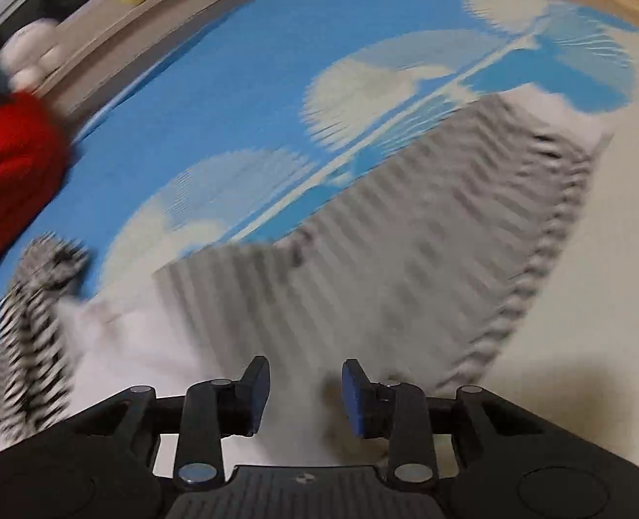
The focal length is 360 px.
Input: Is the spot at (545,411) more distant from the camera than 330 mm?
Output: nope
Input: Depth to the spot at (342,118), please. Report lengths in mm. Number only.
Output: 340
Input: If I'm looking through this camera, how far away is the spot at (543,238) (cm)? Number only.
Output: 21.0
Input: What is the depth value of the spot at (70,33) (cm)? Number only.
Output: 78.9
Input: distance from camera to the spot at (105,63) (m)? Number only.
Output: 0.844
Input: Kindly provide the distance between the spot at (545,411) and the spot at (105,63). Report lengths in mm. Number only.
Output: 1232
